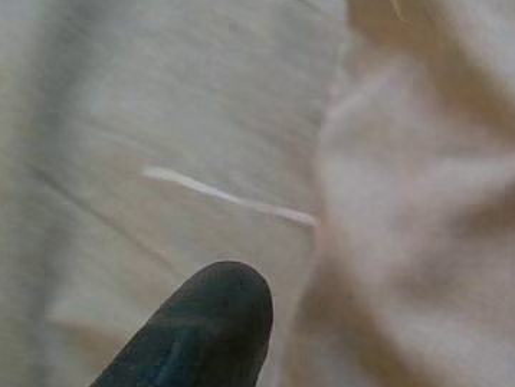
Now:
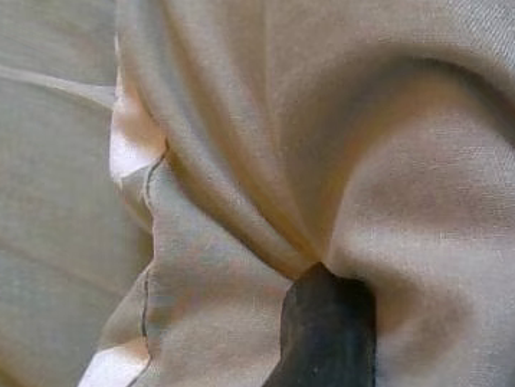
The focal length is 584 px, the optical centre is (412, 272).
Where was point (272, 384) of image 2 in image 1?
on the gripper
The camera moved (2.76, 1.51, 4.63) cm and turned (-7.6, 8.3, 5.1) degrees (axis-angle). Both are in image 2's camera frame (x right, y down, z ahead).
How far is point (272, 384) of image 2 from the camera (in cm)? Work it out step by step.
Same point in image 1: it moves with the camera, so can't triangulate
Depth ≈ 6.7 cm
